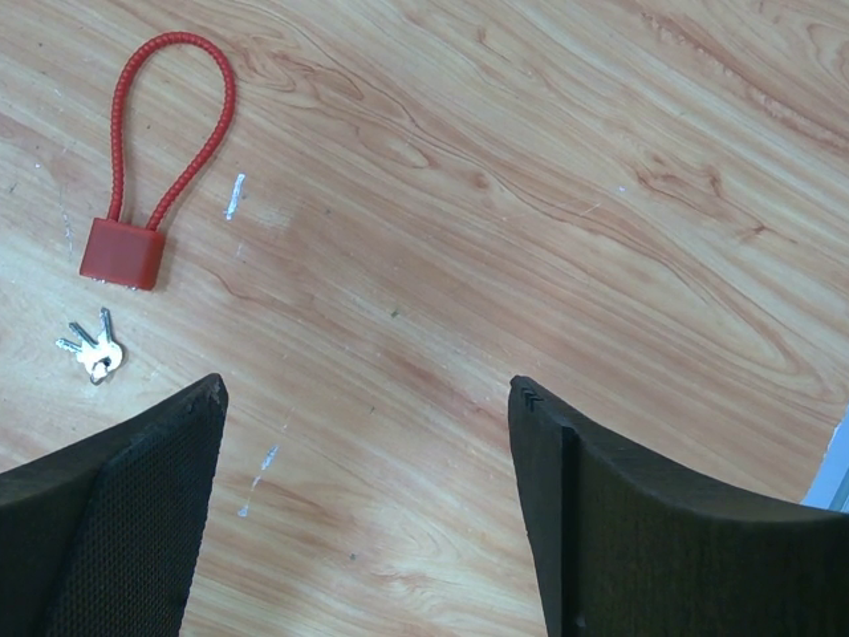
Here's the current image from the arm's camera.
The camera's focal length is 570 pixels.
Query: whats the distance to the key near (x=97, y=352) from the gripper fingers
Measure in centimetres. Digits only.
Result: 21.3
